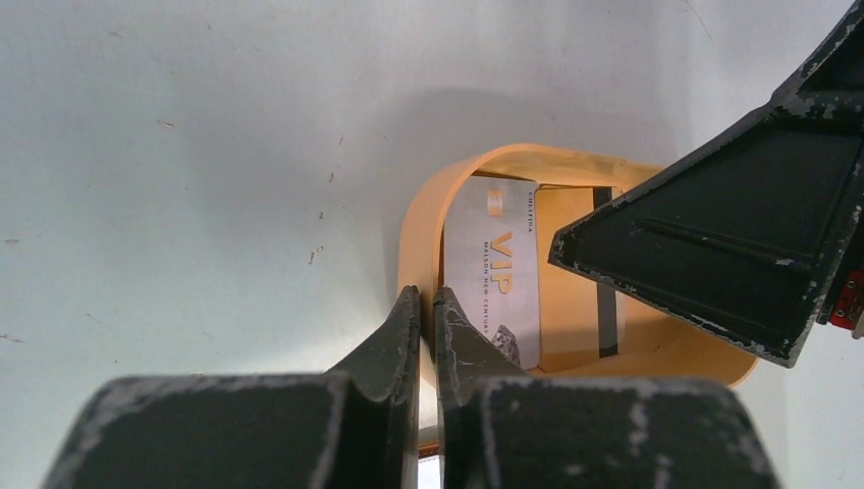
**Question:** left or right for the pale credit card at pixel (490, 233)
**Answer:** right

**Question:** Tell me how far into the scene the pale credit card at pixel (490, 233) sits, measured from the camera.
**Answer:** about 19.0 centimetres

